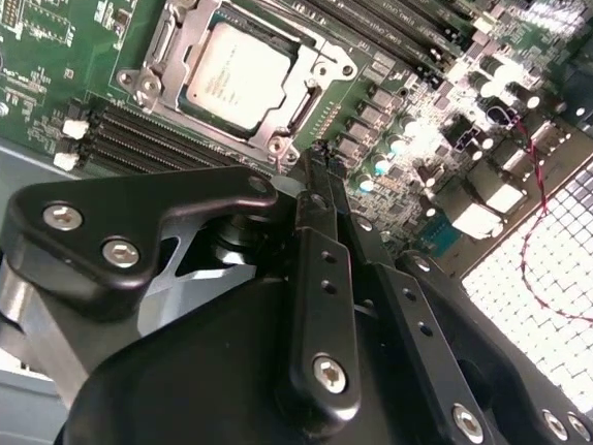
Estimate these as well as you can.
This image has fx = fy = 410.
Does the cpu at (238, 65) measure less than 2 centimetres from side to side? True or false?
false

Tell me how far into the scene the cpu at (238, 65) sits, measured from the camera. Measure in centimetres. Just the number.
19.1

